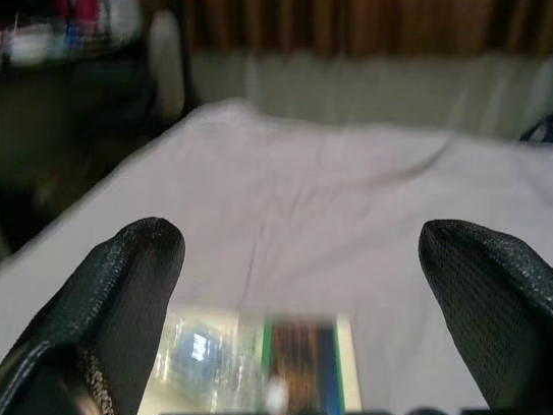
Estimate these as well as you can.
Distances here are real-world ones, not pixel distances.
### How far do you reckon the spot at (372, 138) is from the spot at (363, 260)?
about 18.8 in

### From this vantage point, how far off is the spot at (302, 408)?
about 16.0 in

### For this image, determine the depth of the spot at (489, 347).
about 3.0 in

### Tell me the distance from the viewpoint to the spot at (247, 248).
about 25.0 in

